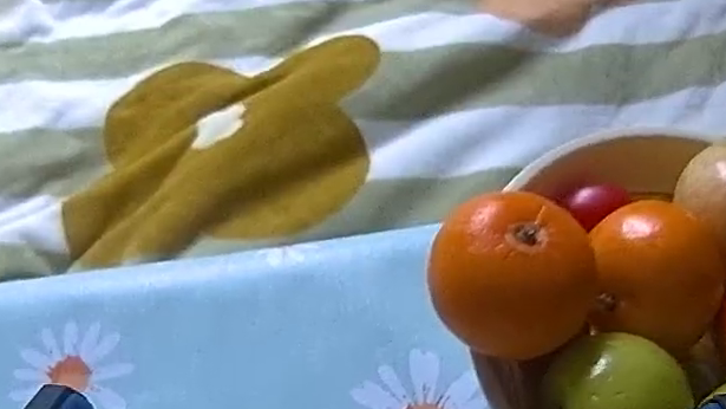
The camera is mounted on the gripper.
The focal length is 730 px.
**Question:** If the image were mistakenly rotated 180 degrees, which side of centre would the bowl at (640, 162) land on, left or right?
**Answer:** Left

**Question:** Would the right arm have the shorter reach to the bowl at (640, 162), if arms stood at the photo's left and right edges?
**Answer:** Yes

